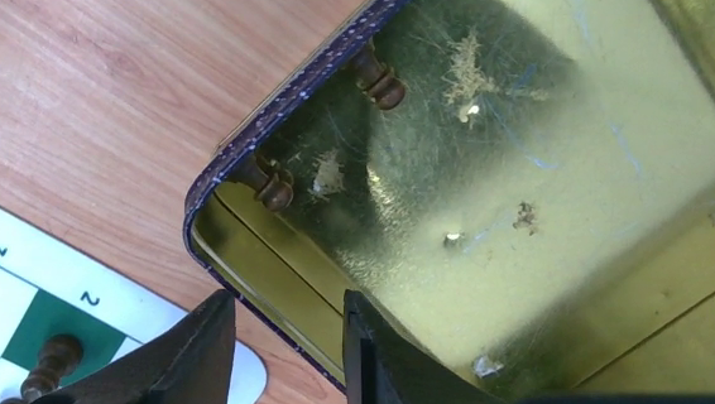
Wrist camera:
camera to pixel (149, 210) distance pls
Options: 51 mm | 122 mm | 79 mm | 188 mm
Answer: 188 mm
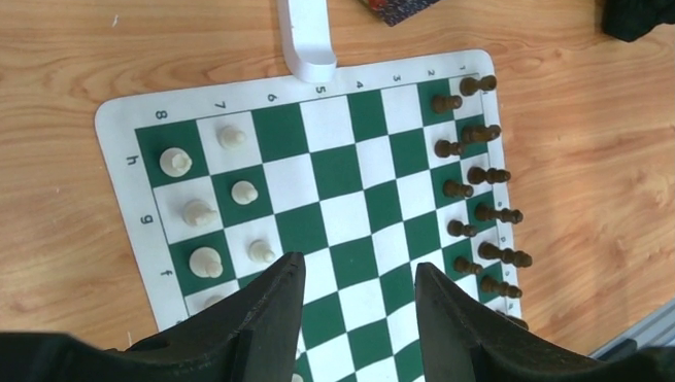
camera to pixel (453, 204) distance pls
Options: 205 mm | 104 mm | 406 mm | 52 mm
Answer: 406 mm
